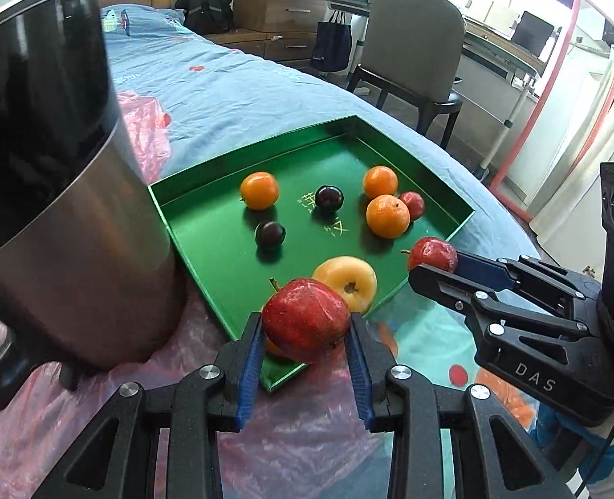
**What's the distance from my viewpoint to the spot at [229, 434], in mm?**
146

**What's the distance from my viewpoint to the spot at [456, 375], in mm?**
198

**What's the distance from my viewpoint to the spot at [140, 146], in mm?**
275

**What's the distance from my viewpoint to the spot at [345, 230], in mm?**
276

